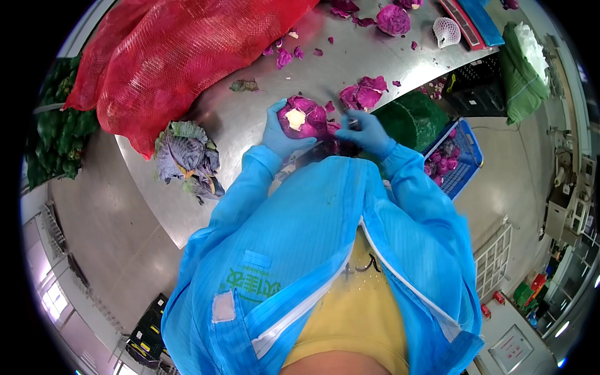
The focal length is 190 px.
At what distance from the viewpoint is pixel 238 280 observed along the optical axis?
0.167 m

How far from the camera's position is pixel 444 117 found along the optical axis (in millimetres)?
1104

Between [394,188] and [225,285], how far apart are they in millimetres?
379

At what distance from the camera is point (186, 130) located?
0.392 m

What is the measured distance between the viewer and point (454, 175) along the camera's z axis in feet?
4.596

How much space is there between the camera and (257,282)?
6.72 inches

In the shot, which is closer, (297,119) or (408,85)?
(297,119)

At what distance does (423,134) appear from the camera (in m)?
1.041

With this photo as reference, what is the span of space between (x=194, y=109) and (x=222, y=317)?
668 millimetres

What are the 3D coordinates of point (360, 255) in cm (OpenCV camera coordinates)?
(4.8, 6.1, 19.7)

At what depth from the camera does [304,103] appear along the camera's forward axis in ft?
1.328

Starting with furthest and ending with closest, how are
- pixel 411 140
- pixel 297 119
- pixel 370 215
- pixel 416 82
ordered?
pixel 411 140
pixel 416 82
pixel 297 119
pixel 370 215

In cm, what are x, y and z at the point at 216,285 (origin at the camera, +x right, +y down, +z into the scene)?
(-9.8, 8.6, 15.9)

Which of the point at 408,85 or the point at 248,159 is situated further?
the point at 408,85

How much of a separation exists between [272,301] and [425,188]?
0.369 meters

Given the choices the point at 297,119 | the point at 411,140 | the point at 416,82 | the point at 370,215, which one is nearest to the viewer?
the point at 370,215

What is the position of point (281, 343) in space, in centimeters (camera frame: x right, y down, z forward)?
(-2.9, 12.2, 12.6)

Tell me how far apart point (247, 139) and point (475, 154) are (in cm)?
165.3

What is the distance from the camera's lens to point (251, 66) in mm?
468

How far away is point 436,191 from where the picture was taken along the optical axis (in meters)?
0.364

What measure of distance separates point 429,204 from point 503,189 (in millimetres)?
2472

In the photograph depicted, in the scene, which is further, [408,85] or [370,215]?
[408,85]

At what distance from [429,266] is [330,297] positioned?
4.55 inches
